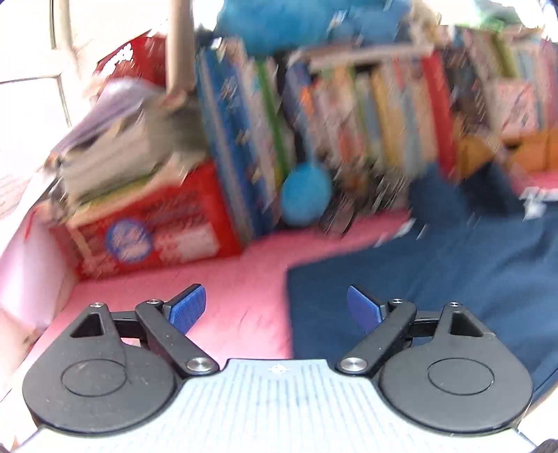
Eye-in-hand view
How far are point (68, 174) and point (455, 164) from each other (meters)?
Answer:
It comes to 0.596 m.
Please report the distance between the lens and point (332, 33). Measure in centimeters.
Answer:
29.9 cm or so.
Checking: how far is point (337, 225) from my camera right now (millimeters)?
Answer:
Maybe 335 mm.
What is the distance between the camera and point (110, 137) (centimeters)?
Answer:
Roughly 27.0 cm.
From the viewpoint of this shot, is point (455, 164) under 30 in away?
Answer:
Yes
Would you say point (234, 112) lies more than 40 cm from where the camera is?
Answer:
No
